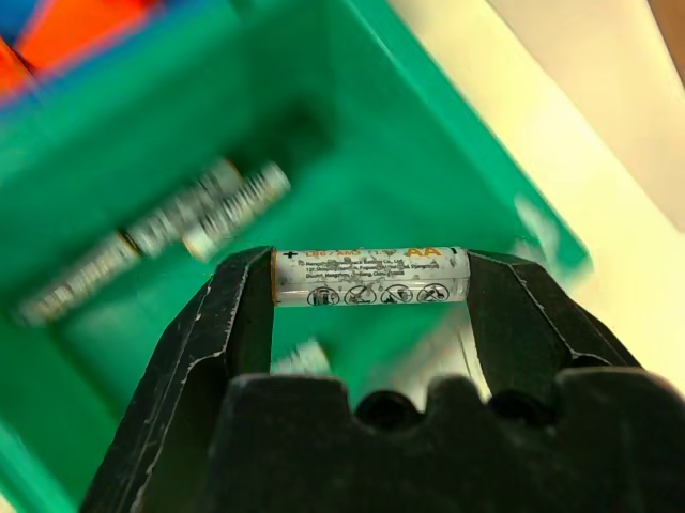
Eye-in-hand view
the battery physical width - 13 mm
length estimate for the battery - 49 mm
